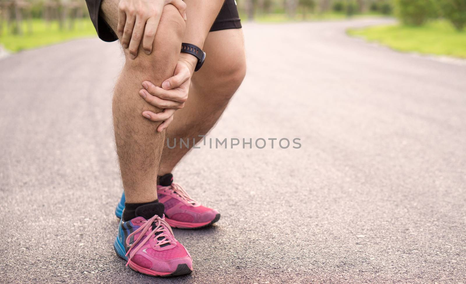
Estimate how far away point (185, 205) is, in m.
1.962
